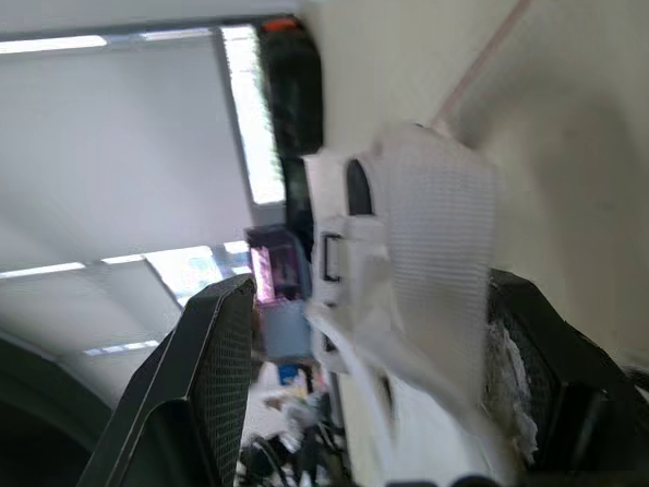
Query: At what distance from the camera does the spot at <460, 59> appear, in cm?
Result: 14.8 centimetres
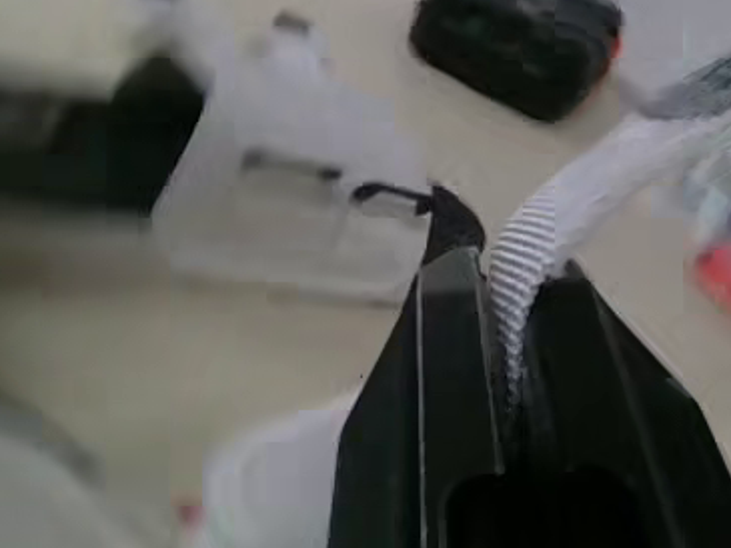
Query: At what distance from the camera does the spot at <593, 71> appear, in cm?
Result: 53.3 centimetres
